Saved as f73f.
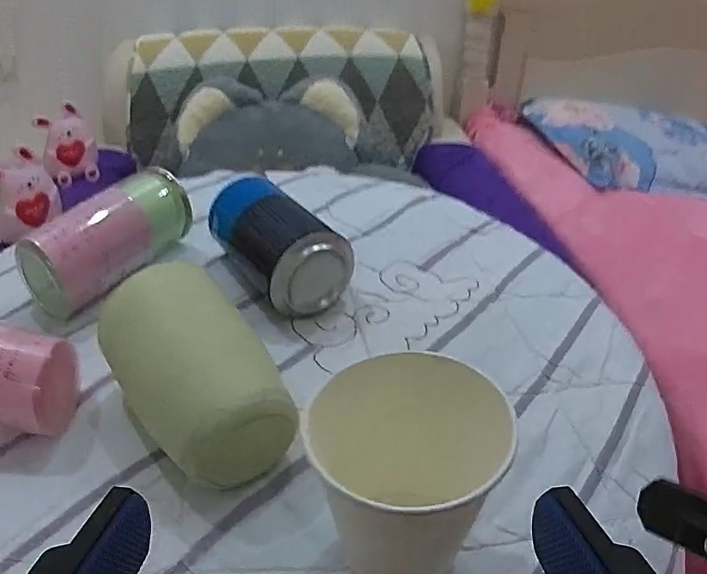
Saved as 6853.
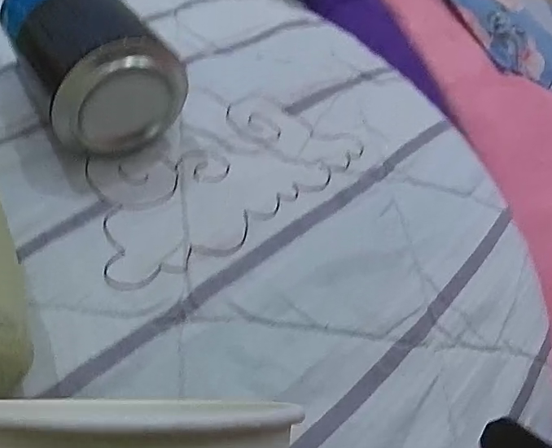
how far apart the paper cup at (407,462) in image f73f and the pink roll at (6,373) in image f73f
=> about 201 millimetres
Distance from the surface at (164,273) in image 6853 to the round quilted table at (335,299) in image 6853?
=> about 69 millimetres
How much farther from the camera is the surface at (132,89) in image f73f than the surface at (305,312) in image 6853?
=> 817 millimetres
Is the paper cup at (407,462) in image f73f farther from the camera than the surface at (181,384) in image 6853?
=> yep
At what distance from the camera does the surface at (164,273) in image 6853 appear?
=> about 190 millimetres
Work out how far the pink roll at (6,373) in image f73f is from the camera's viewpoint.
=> about 222 millimetres
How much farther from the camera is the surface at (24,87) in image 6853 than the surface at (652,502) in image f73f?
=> 107 millimetres
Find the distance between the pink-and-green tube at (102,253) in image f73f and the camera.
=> about 336 millimetres
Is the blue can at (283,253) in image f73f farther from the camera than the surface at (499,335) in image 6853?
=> yep
